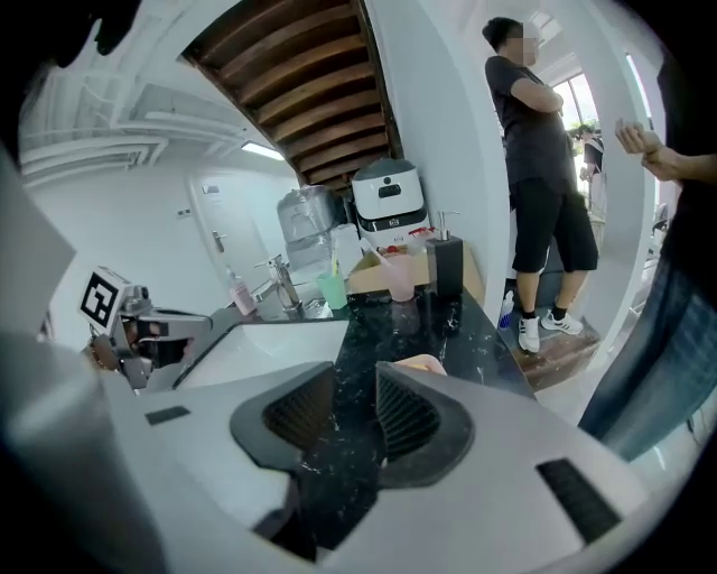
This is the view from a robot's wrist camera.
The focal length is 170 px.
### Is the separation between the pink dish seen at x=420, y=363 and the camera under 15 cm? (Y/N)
N.

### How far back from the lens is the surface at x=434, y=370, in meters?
0.194 m.

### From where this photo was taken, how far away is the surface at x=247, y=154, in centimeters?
255.8 cm.

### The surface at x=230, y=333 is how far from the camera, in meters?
0.485 m.

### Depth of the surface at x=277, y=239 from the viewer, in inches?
134.5 in.

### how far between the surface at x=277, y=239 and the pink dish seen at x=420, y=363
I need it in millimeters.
3814 mm.

